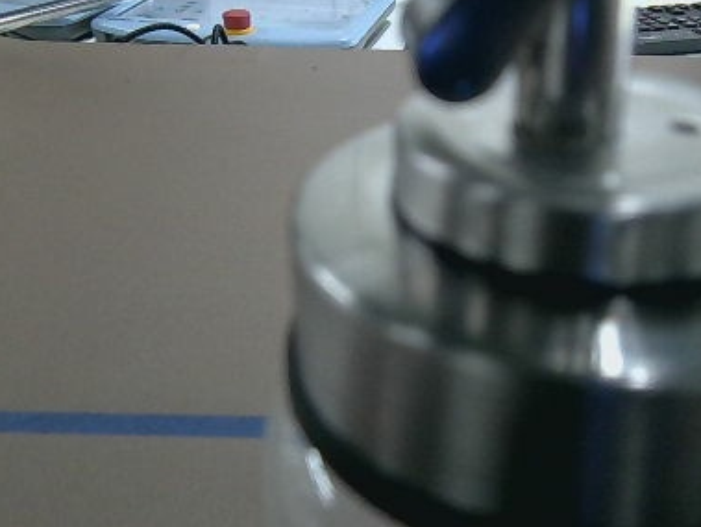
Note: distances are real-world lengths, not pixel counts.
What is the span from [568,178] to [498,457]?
0.069 m

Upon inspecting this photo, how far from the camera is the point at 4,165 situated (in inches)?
18.41

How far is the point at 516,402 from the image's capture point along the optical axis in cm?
19.6

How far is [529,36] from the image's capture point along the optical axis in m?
0.171

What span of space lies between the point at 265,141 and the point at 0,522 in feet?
0.904

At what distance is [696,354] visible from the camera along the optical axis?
20.4 centimetres

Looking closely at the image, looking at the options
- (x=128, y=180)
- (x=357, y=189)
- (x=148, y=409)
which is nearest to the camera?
(x=357, y=189)

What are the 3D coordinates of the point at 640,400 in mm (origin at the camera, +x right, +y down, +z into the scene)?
(68, 32, 197)

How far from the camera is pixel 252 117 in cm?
52.2

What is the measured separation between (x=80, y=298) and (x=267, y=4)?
0.712m

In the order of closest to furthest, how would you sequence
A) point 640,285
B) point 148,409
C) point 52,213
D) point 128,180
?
point 640,285 → point 148,409 → point 52,213 → point 128,180

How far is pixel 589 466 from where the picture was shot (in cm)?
20.1

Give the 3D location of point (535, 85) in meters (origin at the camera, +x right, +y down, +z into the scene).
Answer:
(0.044, -0.042, 0.199)

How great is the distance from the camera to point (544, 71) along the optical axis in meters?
0.194

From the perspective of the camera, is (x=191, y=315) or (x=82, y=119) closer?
(x=191, y=315)

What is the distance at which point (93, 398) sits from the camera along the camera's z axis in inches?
12.05

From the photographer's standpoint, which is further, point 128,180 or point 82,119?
point 82,119

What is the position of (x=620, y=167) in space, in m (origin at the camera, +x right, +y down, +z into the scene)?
(0.068, -0.024, 0.209)

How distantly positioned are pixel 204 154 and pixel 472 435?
311 mm

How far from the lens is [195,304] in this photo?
1.162ft

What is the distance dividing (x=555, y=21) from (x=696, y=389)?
0.307 ft

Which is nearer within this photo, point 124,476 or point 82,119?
point 124,476

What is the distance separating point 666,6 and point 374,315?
94.9cm
